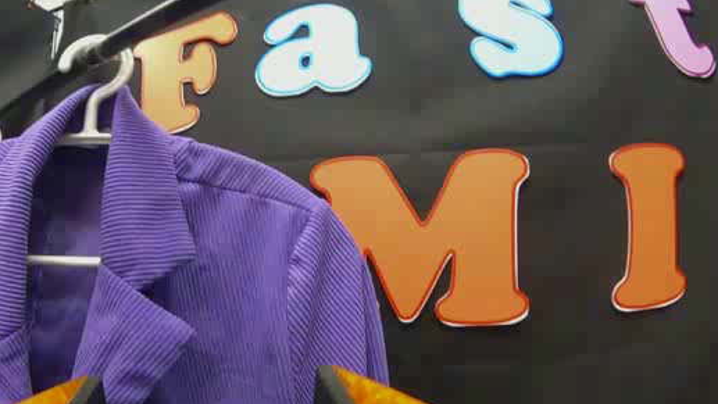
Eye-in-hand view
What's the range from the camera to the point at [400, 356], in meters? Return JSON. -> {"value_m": 0.713}
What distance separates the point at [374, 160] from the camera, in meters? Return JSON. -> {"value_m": 0.781}
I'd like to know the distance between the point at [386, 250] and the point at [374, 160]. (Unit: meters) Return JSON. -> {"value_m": 0.177}
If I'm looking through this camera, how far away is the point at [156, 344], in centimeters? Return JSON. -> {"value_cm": 22.3}
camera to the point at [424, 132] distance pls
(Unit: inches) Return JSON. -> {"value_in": 30.5}
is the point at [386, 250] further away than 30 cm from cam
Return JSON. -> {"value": true}
